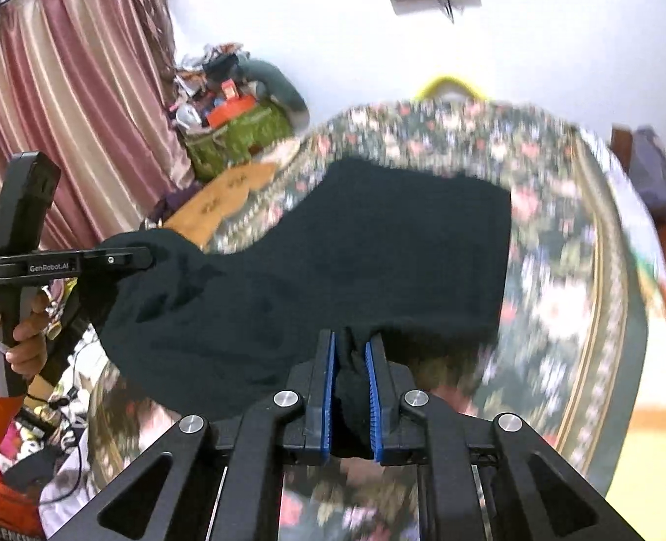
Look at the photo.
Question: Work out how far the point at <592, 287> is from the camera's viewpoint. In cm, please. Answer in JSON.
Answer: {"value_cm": 20.1}

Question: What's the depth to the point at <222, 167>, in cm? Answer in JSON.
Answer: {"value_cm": 169.6}

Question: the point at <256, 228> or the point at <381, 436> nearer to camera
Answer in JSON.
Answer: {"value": "point at <381, 436>"}

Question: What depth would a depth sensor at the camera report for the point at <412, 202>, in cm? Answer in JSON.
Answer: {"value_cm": 34.5}

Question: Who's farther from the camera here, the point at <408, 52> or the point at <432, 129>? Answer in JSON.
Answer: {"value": "point at <408, 52>"}

